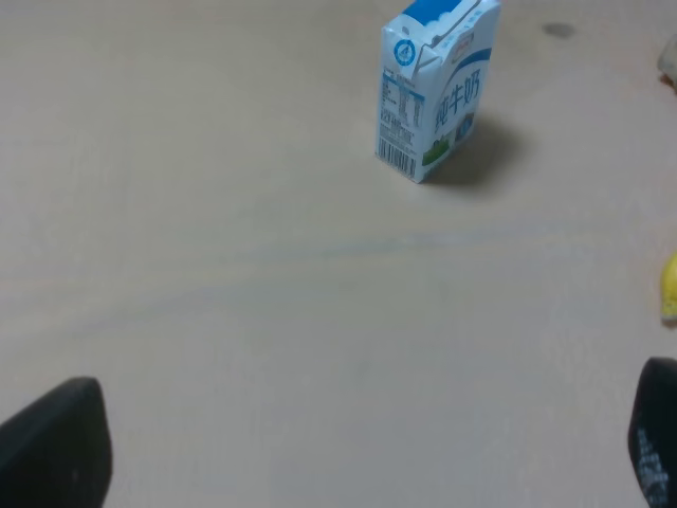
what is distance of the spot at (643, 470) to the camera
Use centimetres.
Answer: About 11.9 centimetres.
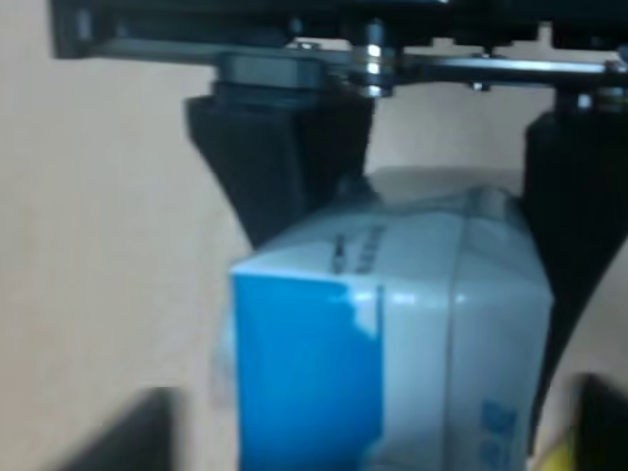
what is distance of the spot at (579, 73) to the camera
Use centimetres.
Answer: About 12.1 centimetres.
